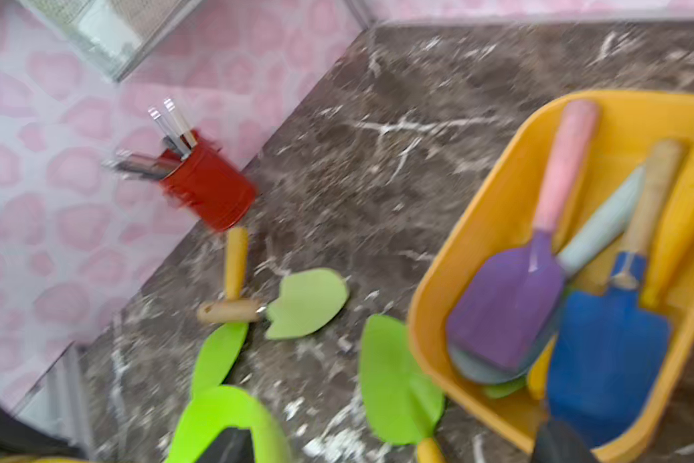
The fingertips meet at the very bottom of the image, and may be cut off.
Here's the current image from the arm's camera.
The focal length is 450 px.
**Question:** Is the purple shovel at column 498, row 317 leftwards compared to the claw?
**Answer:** No

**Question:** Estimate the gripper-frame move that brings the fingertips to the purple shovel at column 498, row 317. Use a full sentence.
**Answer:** In the end effector's own frame, reaching the purple shovel at column 498, row 317 takes a move of 3.2 inches to the right, 5.2 inches down and 7.7 inches forward.

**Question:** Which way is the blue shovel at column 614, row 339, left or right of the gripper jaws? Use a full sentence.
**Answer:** Relative to my fingers, the blue shovel at column 614, row 339 is on my right.

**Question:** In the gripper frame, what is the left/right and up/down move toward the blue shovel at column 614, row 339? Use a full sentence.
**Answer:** In the gripper frame, pointing the fingers straight at the blue shovel at column 614, row 339 calls for a shift of 5.6 inches to the right and 4.4 inches down.

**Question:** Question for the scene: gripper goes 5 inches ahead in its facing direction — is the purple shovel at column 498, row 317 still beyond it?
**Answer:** Yes

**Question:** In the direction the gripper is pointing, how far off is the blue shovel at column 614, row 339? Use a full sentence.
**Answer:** In the pointing direction, the distance still to close between the jaws and the blue shovel at column 614, row 339 is 6.1 inches.

